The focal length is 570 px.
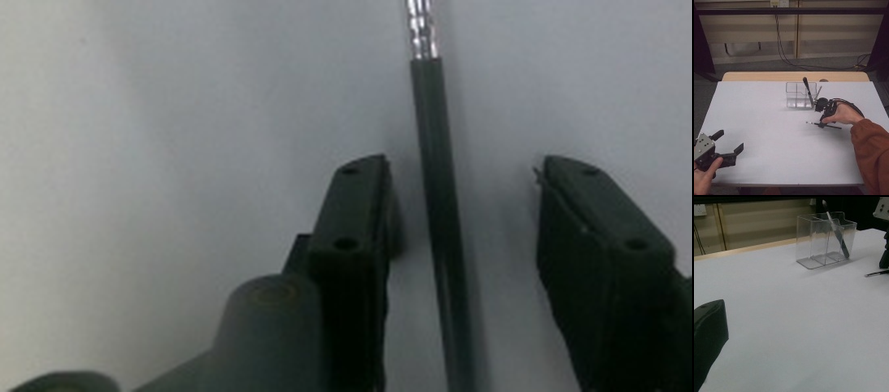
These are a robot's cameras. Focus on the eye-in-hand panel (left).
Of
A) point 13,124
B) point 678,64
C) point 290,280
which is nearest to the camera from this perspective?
point 290,280

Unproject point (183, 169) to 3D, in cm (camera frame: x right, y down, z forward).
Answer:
(-3.1, -0.5, 11.5)

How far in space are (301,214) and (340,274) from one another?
0.144 ft

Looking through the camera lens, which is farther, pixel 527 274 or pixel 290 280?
pixel 527 274

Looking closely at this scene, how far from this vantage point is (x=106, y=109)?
0.115m

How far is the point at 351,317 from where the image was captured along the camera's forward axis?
7.2cm

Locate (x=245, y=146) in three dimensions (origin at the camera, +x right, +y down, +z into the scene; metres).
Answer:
(-0.019, -0.010, 0.112)

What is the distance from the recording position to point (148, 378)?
0.125 metres

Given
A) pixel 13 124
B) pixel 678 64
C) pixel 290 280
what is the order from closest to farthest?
pixel 290 280, pixel 678 64, pixel 13 124

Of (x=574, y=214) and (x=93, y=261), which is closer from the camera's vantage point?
(x=574, y=214)

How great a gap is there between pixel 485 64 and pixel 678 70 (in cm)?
3.5

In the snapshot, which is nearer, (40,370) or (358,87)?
(358,87)

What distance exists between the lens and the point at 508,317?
11.0 cm

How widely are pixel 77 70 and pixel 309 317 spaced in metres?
0.078

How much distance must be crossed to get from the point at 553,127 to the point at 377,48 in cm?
3.6

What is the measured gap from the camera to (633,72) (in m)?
0.097

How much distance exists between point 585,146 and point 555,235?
2.9cm

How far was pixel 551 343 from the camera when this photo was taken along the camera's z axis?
4.31 inches

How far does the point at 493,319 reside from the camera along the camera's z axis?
11.0cm

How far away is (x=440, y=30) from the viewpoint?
10.2cm

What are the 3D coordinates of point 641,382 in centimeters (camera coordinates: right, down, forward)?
(3.7, 2.4, 6.9)

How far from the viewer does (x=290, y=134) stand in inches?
4.34
